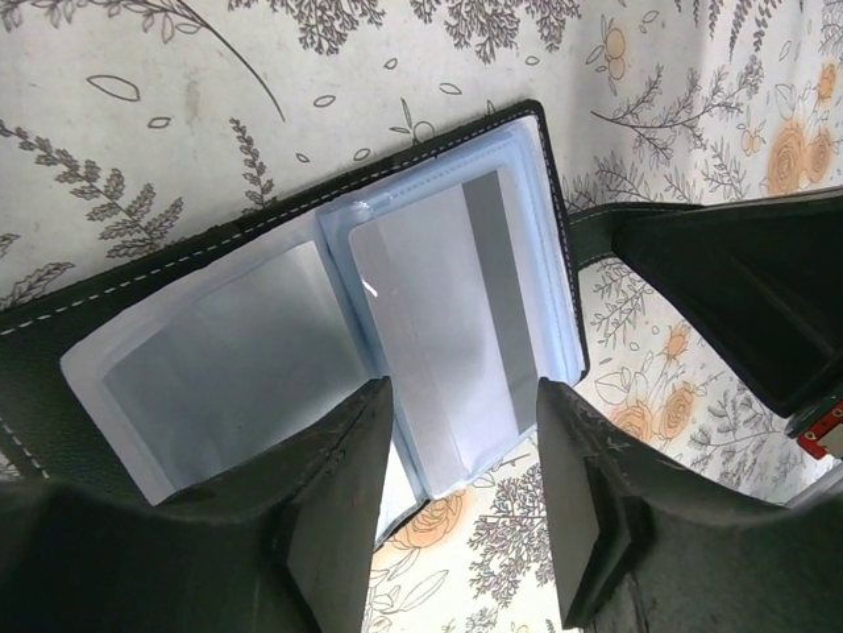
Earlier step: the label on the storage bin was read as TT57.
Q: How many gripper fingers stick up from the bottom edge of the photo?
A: Two fingers
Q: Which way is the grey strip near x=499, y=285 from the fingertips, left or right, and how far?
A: Right: 0.9 centimetres
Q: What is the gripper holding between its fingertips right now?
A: The gripper isn't holding anything between its fingertips.
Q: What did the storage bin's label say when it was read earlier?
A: The storage bin's label said TT57.
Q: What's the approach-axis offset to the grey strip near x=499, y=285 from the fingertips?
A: 3.6 centimetres
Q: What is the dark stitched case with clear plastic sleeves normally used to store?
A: Cards
